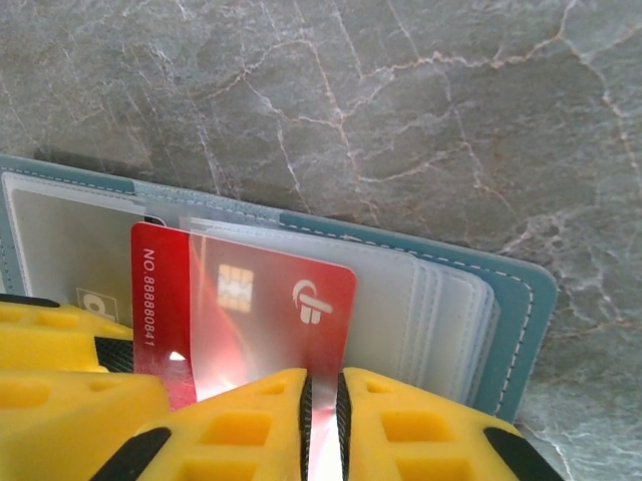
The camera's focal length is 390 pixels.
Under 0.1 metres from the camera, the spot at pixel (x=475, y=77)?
yes
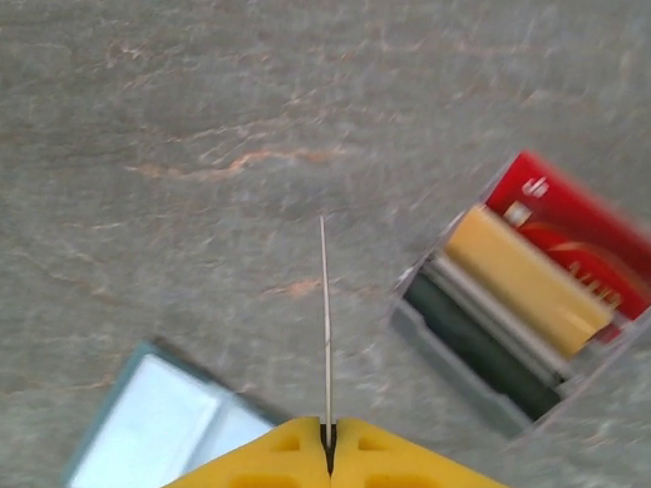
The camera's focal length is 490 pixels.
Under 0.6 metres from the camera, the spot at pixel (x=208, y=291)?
yes
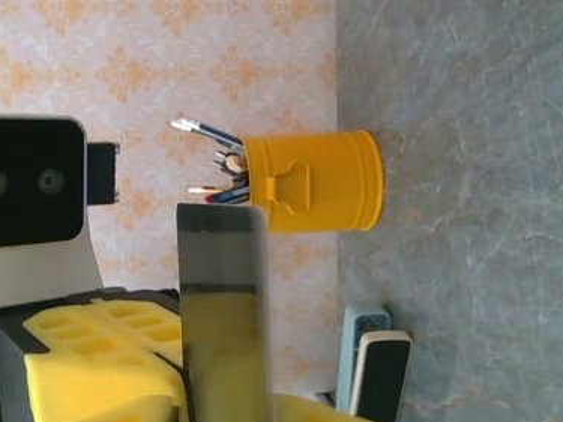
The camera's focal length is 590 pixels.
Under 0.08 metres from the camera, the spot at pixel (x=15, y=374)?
no
